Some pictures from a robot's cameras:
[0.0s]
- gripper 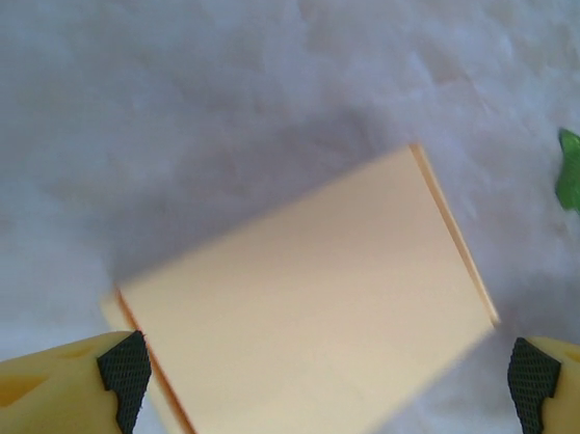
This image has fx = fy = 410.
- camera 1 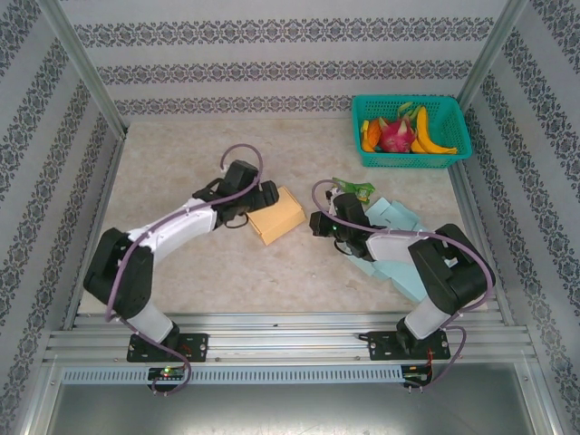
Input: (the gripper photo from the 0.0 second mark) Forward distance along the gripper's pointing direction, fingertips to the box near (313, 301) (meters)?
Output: 0.065 m
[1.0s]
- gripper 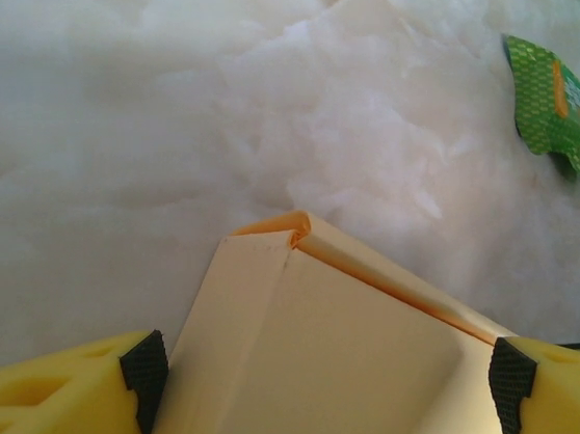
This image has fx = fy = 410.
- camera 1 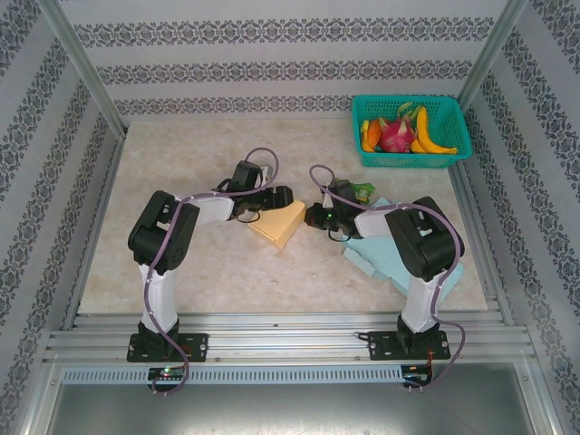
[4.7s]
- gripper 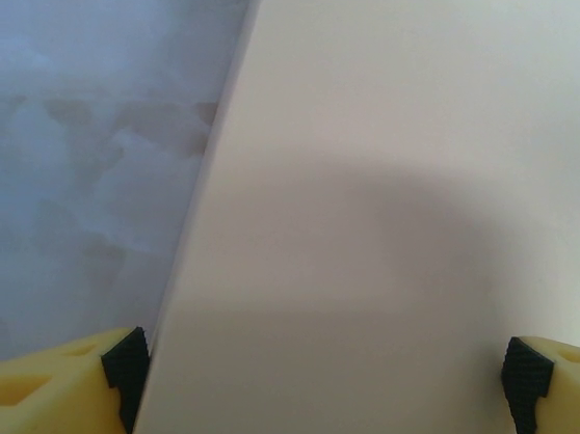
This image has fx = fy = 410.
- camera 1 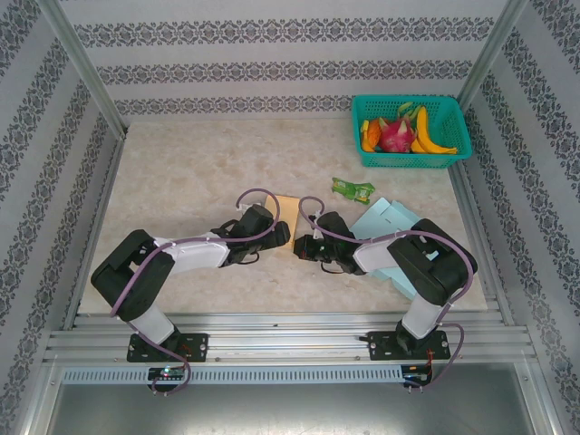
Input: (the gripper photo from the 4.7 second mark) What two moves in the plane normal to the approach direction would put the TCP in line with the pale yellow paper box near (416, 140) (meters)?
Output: right by 0.022 m / up by 0.041 m
